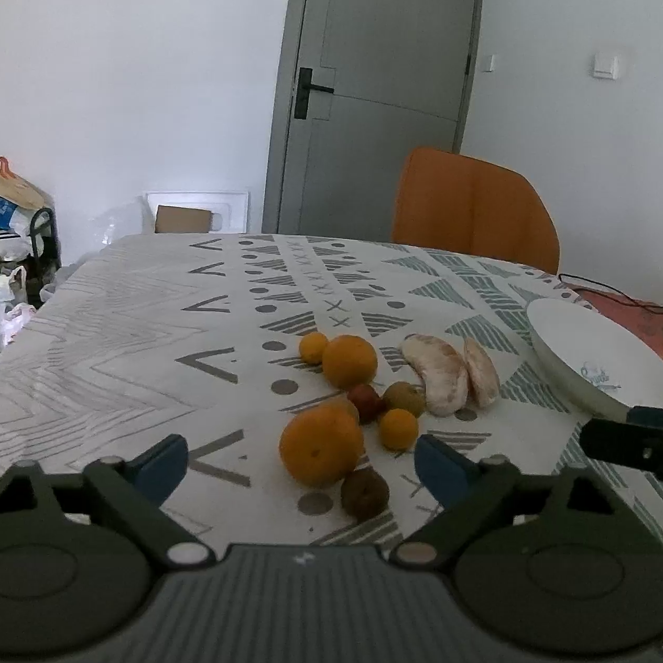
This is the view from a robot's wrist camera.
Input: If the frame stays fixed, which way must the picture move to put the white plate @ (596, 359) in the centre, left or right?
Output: Left.
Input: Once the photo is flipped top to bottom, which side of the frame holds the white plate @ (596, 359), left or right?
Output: Right.
